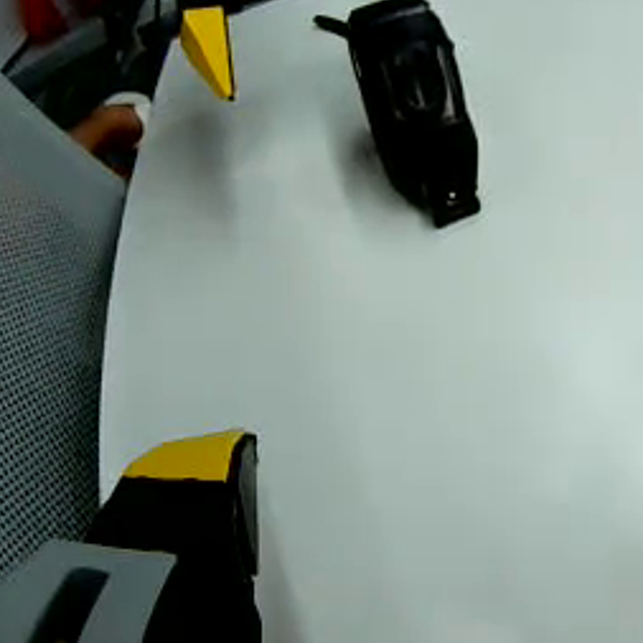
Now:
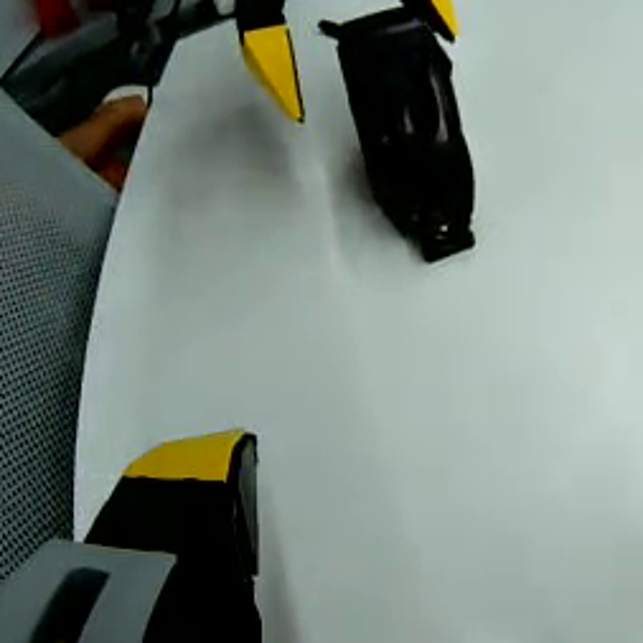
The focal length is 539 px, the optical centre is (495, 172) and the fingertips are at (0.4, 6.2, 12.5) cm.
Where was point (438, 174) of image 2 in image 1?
[445, 148]
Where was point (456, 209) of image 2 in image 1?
[462, 179]
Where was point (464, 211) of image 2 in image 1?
[470, 180]
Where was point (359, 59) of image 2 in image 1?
[366, 46]
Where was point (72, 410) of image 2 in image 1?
[89, 397]
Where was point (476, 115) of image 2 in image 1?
[472, 97]
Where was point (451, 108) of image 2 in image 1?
[456, 85]
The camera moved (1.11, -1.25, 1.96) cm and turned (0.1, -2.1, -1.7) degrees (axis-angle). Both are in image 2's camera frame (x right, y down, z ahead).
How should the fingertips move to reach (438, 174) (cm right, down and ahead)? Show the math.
Same point in image 1: (445, 148)
Lens distortion: small
Without the rotation = (445, 148) rotated by (-0.1, 2.1, 1.7) degrees = (466, 148)
Parallax in x = 466 - 438 = 28 px
Pixels from centre = 466 - 495 = -29 px
Depth = (focal length · move right - pixels from centre · move ahead) / parallax = (539 · 1.11 - (-29) · 1.96) / 28 = (598.29 - (-56.84)) / 28 = 655.13 / 28 = 23.4 cm
Right of the camera = (x - centre x) · depth / focal length = (438 - 495) · 23.4 / 539 = -2.5 cm
Down from the camera = (y - centre y) · depth / focal length = (174 - 172) · 23.4 / 539 = 0.1 cm
Offset = (right, down, depth) - fingertips = (-2.5, 0.1, 23.4) - (0.4, 6.2, 12.5) = (-2.9, -6.1, 10.9) cm
Between the fingers? no
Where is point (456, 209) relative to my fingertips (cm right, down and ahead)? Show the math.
Same point in image 1: (462, 179)
Lens distortion: small
Without the rotation = (462, 179) rotated by (-0.1, 2.1, 1.7) degrees = (482, 179)
Parallax in y = 179 - 209 = -30 px
Pixels from centre = 179 - 172 = 7 px
Depth = (focal length · move down - pixels from centre · move ahead) / parallax = (539 · (-1.25) - 7 · 1.96) / (-30) = (-673.75 - 13.72) / (-30) = -687.47 / (-30) = 22.9 cm
Right of the camera = (x - centre x) · depth / focal length = (456 - 495) · 22.9 / 539 = -1.7 cm
Down from the camera = (y - centre y) · depth / focal length = (209 - 172) · 22.9 / 539 = 1.6 cm
Offset = (right, down, depth) - fingertips = (-1.7, 1.6, 22.9) - (0.4, 6.2, 12.5) = (-2.1, -4.6, 10.4) cm
Between the fingers? no
